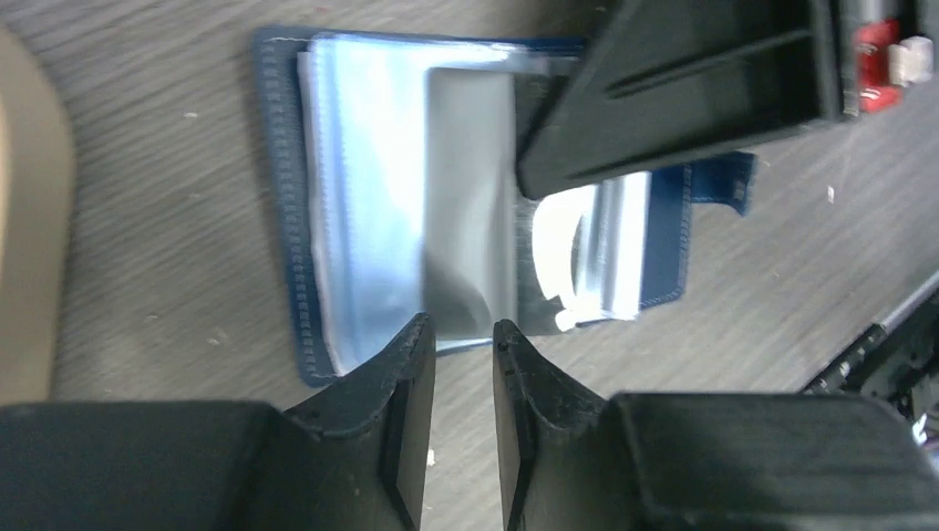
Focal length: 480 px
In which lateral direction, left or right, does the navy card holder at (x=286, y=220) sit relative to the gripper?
left
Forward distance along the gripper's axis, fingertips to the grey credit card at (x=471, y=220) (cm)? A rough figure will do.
3 cm
